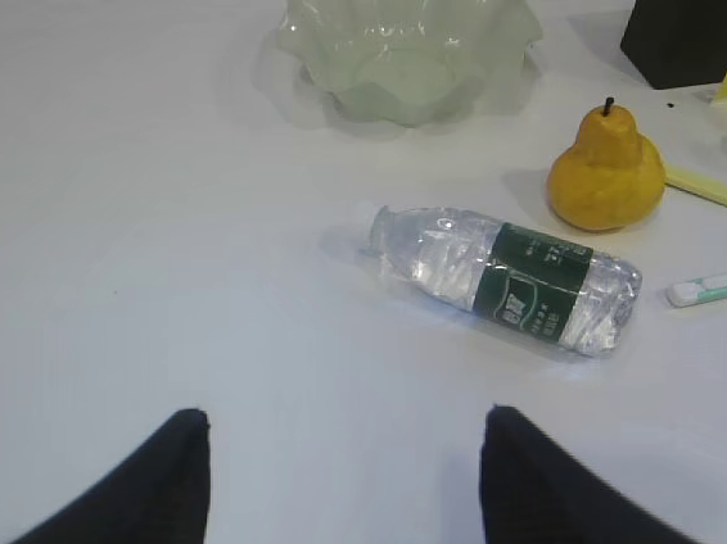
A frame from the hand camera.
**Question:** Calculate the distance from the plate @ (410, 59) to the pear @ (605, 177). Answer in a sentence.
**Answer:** I get 251 millimeters.

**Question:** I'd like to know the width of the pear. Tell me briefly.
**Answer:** 70 millimeters

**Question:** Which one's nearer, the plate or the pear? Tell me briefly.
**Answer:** Closer: the pear

